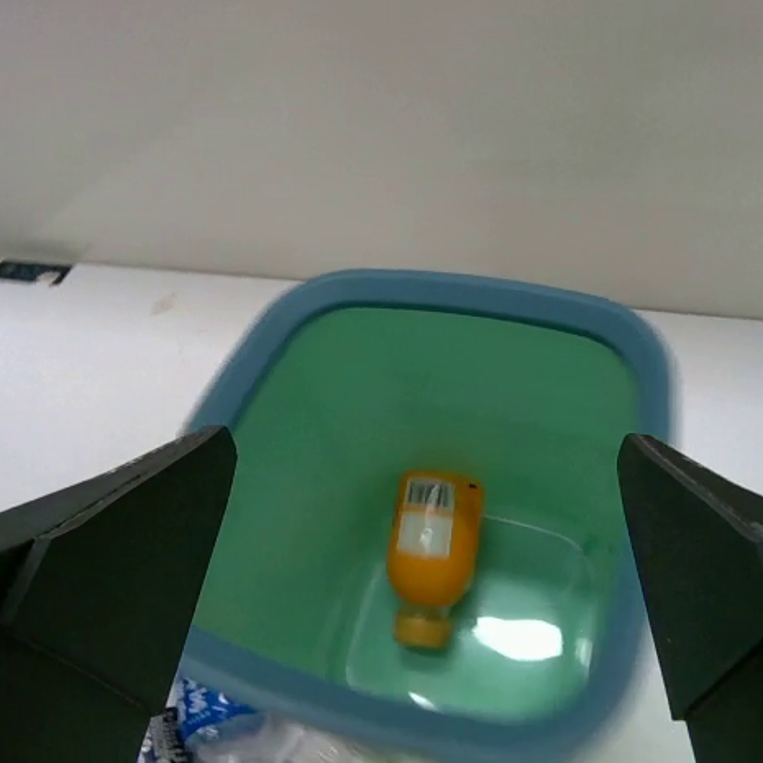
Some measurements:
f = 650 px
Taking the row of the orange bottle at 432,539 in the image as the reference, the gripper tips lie above it.
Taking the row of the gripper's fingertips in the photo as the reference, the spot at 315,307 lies above it.
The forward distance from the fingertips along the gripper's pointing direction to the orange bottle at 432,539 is 5 in.
